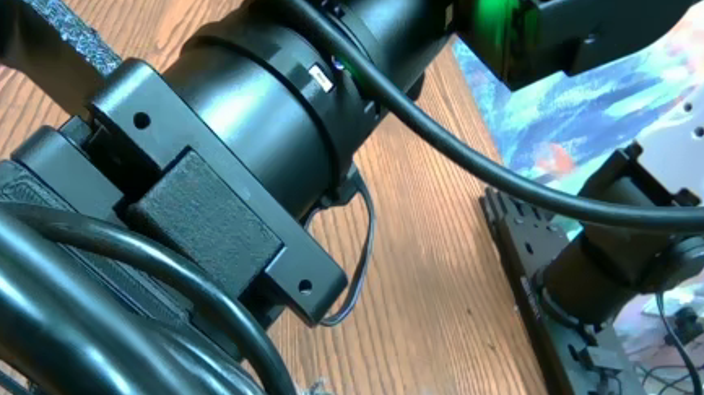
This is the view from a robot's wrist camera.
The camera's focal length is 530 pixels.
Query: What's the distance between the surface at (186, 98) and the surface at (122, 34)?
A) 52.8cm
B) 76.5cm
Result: A
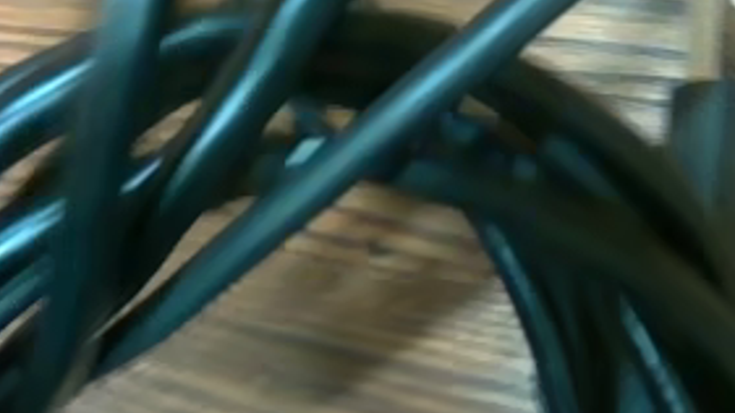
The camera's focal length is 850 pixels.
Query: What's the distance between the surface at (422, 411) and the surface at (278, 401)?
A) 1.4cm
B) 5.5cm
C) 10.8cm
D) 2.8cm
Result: D
